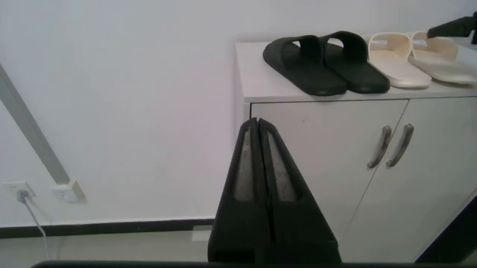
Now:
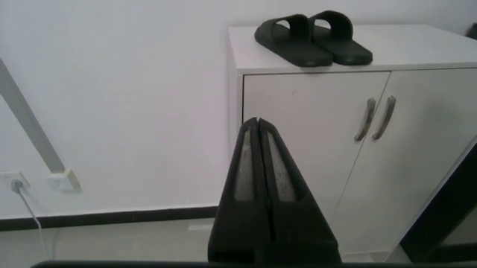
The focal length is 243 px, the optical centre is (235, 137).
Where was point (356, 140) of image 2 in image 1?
[369, 167]
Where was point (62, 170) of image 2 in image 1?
[67, 181]
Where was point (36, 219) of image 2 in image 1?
[40, 227]
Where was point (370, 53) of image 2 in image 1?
[387, 80]
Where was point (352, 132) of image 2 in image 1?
[365, 159]
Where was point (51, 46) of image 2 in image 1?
[55, 60]
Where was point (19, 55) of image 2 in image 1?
[24, 69]
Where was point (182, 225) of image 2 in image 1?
[186, 237]
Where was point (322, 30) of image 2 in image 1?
[334, 47]
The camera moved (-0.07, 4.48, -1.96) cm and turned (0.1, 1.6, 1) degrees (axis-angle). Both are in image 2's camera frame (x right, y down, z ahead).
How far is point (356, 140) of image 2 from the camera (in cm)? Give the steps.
Match in image 1: (369, 167)
Lens distortion: small
Without the rotation = (369, 167) rotated by (-0.1, -1.6, -1) degrees = (361, 165)
Parallax in y = 165 - 140 = 25 px
Pixels from centre = 165 - 137 = 28 px
Depth = (focal length · move down - pixels from centre · move ahead) / parallax = (243 · 4.48 - 28 · (-1.96)) / 25 = (1088.64 - (-54.88)) / 25 = 1143.52 / 25 = 45.7 cm
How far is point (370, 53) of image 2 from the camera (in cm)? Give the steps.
Match in image 1: (387, 80)
Lens distortion: small
Without the rotation = (387, 80) rotated by (-0.1, -1.6, -1) degrees = (377, 79)
Parallax in y = 79 - 53 = 26 px
Pixels from centre = 79 - 137 = -58 px
Depth = (focal length · move down - pixels from centre · move ahead) / parallax = (243 · 4.48 - (-58) · (-1.96)) / 26 = (1088.64 - 113.68) / 26 = 974.96 / 26 = 37.5 cm
